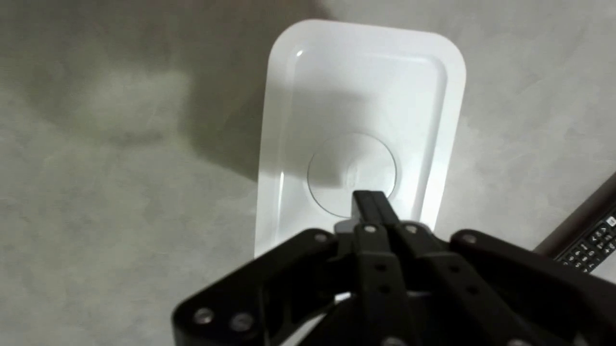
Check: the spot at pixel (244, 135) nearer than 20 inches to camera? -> yes
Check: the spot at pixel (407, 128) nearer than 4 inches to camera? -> no
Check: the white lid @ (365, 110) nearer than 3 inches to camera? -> no
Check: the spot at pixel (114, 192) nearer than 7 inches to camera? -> no
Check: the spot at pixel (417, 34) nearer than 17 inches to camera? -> yes
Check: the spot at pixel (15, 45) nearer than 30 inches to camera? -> yes
